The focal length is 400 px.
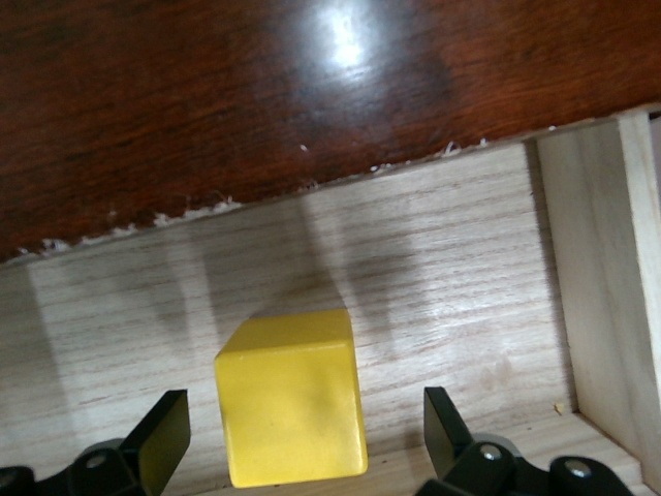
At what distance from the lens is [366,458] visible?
141 millimetres

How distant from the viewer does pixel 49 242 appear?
0.311 feet

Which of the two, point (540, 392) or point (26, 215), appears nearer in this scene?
point (26, 215)

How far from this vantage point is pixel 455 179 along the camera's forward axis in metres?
0.18

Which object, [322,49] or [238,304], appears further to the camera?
[238,304]

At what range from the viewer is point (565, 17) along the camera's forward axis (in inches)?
3.59

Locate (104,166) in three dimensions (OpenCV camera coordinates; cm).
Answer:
(-5.4, -2.0, 9.4)

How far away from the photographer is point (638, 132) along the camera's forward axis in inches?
5.07

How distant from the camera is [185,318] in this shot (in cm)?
18.6

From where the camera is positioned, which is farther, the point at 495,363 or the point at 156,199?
the point at 495,363

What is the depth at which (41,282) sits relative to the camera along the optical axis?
184 mm

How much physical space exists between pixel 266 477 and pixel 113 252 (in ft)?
0.39

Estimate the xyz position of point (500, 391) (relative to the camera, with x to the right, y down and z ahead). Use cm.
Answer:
(7.9, 6.7, 18.9)

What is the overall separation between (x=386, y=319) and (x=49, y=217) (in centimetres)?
13.6

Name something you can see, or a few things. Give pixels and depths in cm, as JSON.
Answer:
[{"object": "drawer side wall", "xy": [599, 280], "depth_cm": 15.4}, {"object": "block", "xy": [291, 397], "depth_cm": 13.8}, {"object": "tan floor", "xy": [444, 259], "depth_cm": 18.3}]

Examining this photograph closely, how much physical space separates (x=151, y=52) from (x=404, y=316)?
0.468 feet

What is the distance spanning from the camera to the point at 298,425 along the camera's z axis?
13.8 centimetres

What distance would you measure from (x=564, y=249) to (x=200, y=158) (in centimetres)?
15.6
